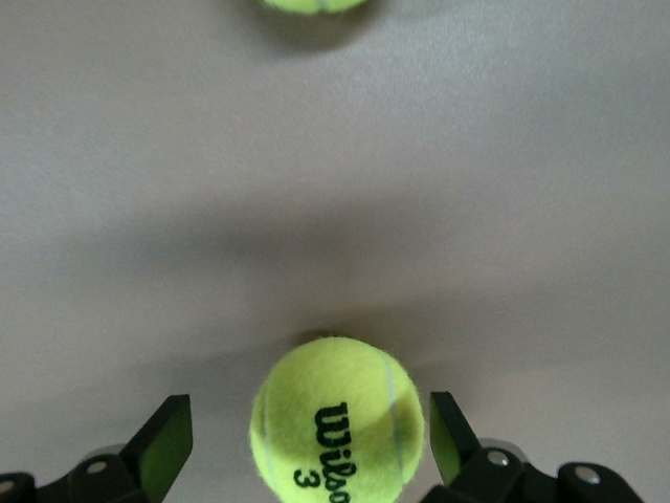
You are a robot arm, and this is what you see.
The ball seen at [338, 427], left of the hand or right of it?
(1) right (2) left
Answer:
(1)
